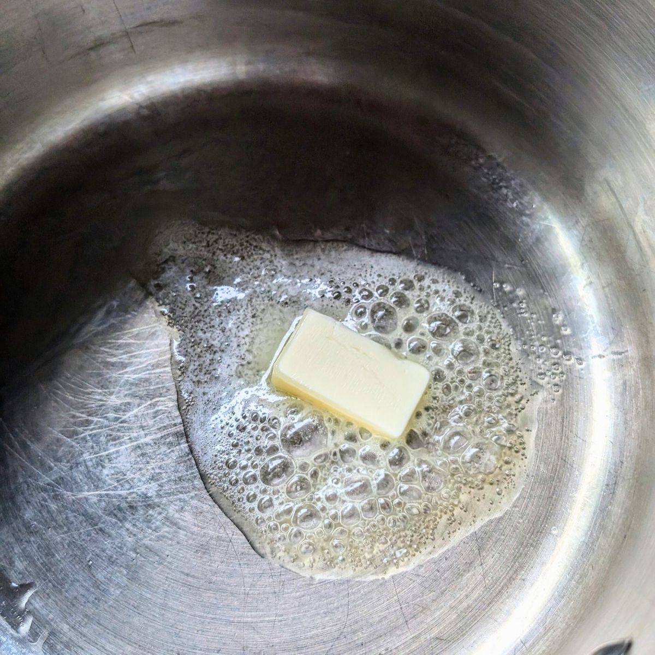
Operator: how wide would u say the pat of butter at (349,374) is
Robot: About 22 millimetres across.
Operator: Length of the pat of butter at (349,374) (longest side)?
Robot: It's about 39 millimetres long.
